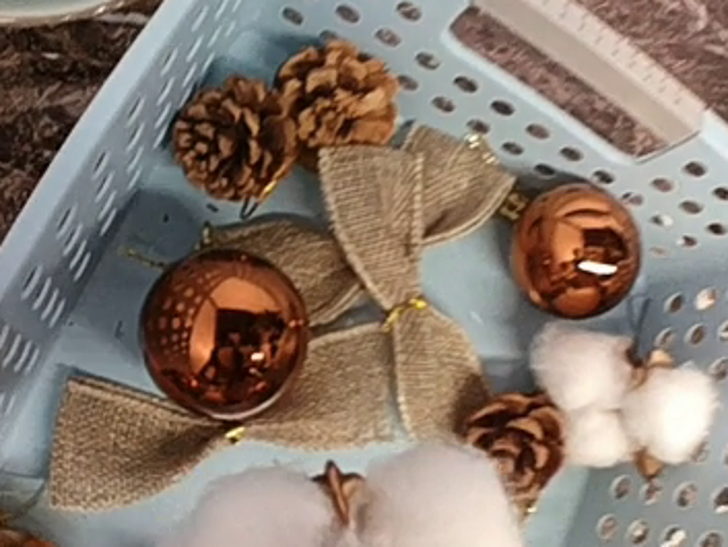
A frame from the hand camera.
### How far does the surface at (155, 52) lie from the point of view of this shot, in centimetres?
Roughly 14.0 centimetres.

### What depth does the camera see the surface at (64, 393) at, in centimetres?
Roughly 19.1 centimetres.

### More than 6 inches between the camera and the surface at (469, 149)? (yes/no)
Yes.

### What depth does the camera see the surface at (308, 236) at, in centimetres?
Roughly 22.2 centimetres.

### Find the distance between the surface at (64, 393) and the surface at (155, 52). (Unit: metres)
Roughly 0.106 metres.

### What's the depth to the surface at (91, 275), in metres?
Roughly 0.203 metres.

